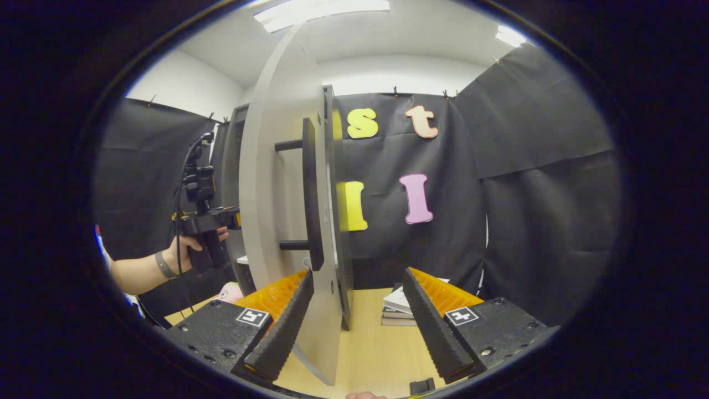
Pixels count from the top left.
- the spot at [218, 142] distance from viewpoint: 899 mm.
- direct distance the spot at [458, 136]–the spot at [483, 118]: 204 mm.
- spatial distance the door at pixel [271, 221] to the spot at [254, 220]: 19 mm.
